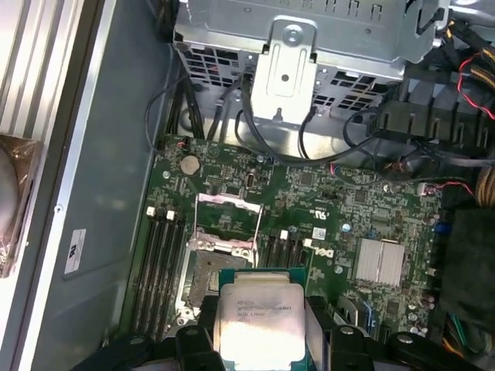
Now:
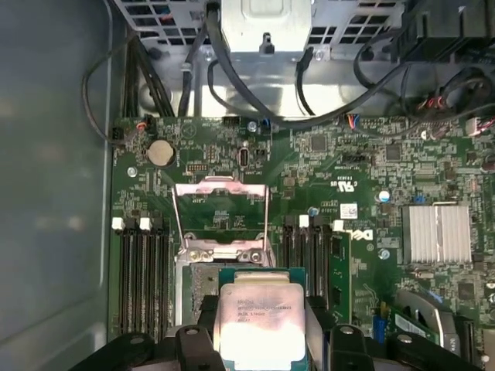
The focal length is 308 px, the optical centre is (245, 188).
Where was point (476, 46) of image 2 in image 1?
[420, 140]
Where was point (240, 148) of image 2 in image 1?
[248, 172]
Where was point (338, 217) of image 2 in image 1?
[310, 236]
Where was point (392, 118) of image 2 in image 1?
[364, 171]
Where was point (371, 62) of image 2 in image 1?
[360, 125]
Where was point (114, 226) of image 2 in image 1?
[147, 213]
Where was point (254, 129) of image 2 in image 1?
[261, 160]
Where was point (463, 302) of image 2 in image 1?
[389, 315]
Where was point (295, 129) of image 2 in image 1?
[291, 166]
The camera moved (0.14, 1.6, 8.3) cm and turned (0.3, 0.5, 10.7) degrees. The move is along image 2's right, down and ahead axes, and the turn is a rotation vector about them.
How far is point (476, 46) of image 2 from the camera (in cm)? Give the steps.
In image 1: (420, 140)
Lens distortion: small
Without the rotation = (420, 140) rotated by (-0.3, -0.5, -10.7) degrees = (405, 111)
Disparity in x = 405 - 476 = -71 px
Pixels from centre = 405 - 245 = 160 px
Depth = (focal length * move right - pixels from centre * move ahead) / disparity = (308 * 0.14 - 160 * 8.3) / (-71) = (43.12 - 1328) / (-71) = -1284.88 / (-71) = 18.1 cm
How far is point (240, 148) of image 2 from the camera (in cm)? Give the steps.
In image 1: (248, 172)
Lens distortion: small
Without the rotation = (248, 172) rotated by (-0.3, -0.5, -10.7) degrees = (242, 174)
Disparity in y = 174 - 148 = 26 px
Pixels from centre = 174 - 188 = -14 px
Depth = (focal length * move down - pixels from centre * move ahead) / disparity = (308 * 1.6 - (-14) * 8.3) / 26 = (492.8 - (-116.2)) / 26 = 609 / 26 = 23.4 cm
